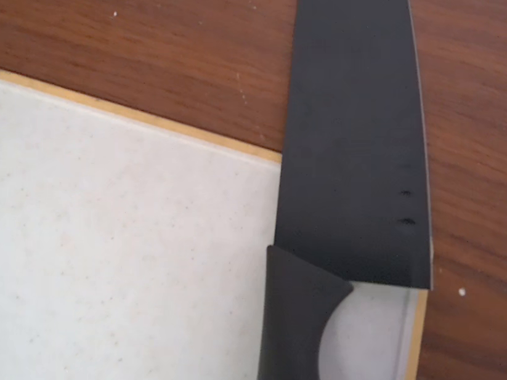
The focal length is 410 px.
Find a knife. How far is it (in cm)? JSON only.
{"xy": [353, 193], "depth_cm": 19.0}
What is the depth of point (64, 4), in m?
0.22
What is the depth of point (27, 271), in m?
0.17
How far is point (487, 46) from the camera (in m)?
0.23
